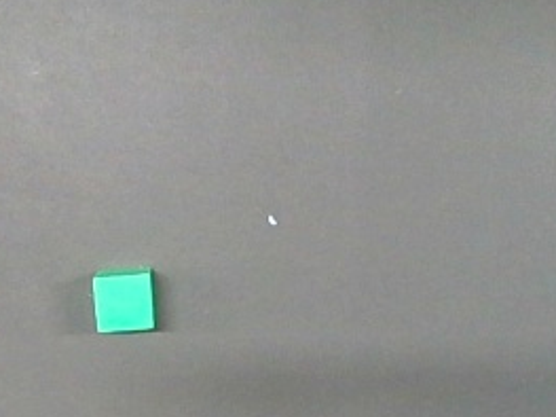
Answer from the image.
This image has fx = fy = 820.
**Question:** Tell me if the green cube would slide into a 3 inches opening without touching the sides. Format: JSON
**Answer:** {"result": true}

